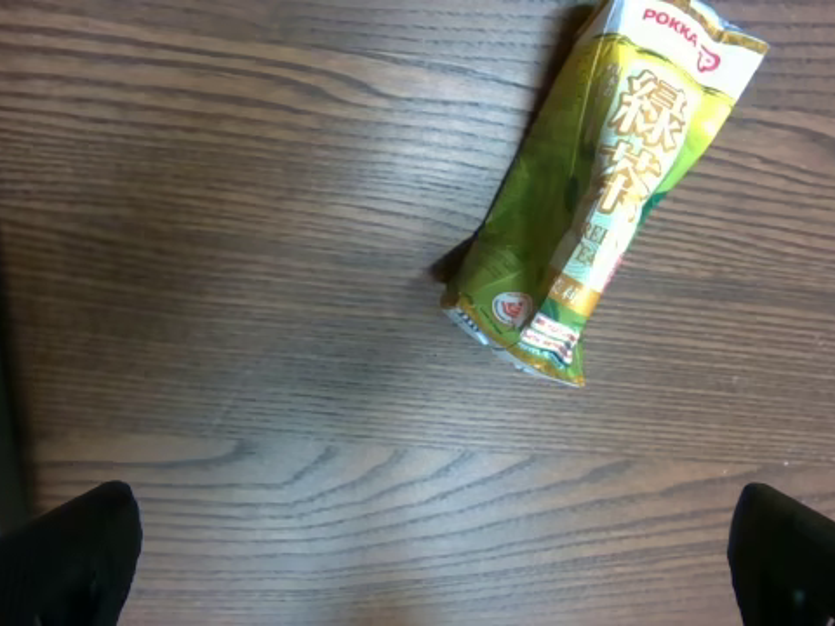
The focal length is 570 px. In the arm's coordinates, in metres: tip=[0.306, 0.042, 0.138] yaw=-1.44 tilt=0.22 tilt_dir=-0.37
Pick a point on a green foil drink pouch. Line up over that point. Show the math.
Green foil drink pouch: at (663, 61)
Spot straight below the gripper: (386, 303)
Offset right in the image: about 0.084 m
Offset up in the image: about 0.088 m
Image right, in the arm's axes = (cos(yaw), sin(yaw)) = (cos(-1.44), sin(-1.44)) = (0.130, -0.991)
Image up, in the arm's axes = (-sin(yaw), cos(yaw)) = (0.991, 0.130)
Move = offset right * image right + offset up * image up = 0.084 * (0.130, -0.991) + 0.088 * (0.991, 0.130) = (0.098, -0.072) m
Target = tip + move = (0.306, 0.042) + (0.098, -0.072) = (0.404, -0.030) m
Distance to move = sqrt(0.098^2 + (-0.072)^2) = 0.122 m
Lined up before moving (within 0.02 m)? 0.122 >= 0.02, so no
